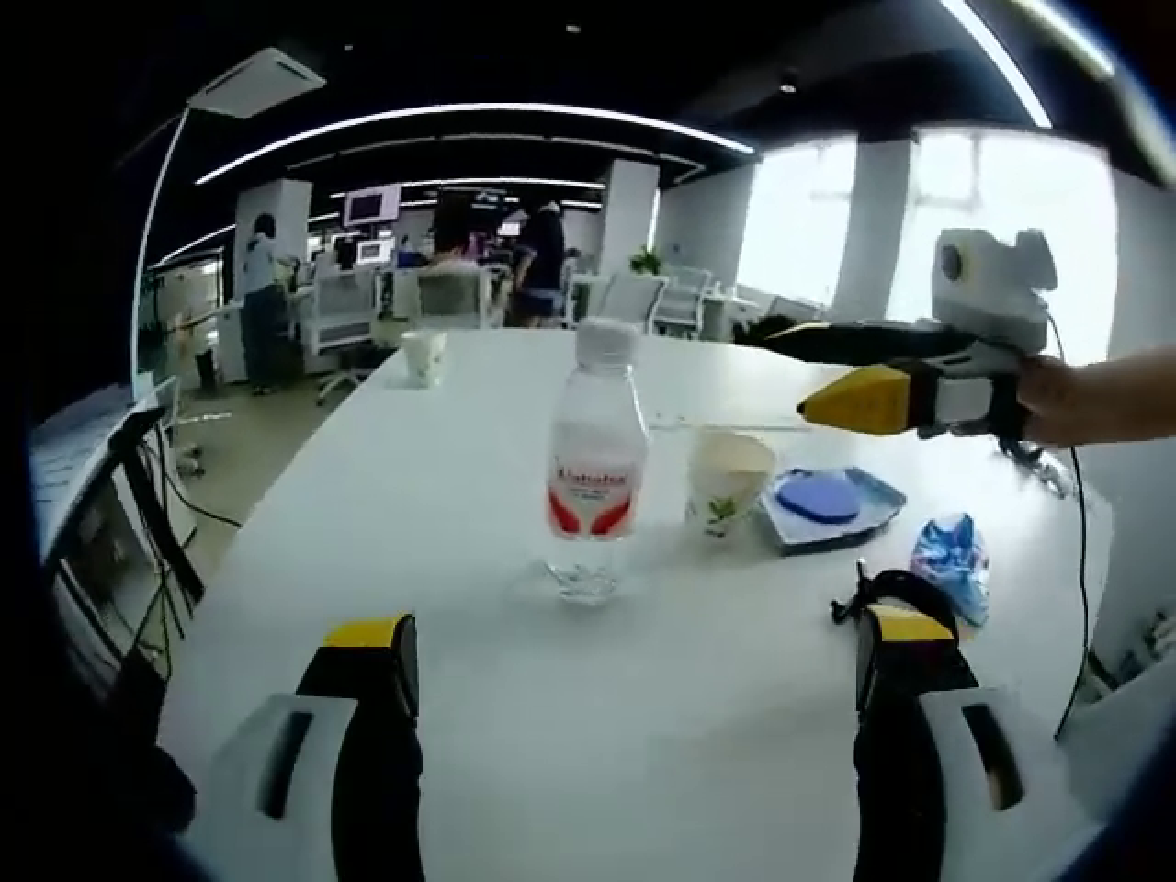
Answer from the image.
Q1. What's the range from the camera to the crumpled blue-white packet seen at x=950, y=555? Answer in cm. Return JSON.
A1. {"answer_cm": 28.9}

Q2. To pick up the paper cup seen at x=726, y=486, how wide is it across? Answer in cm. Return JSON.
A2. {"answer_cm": 5.6}

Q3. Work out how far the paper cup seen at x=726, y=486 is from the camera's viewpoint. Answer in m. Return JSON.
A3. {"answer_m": 0.284}

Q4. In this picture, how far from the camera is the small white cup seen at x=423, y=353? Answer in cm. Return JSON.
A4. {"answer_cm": 52.9}

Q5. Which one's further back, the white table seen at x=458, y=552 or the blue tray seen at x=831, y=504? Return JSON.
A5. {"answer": "blue tray"}

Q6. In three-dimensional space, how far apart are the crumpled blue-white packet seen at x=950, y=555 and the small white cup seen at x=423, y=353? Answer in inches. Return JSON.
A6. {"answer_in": 29.2}

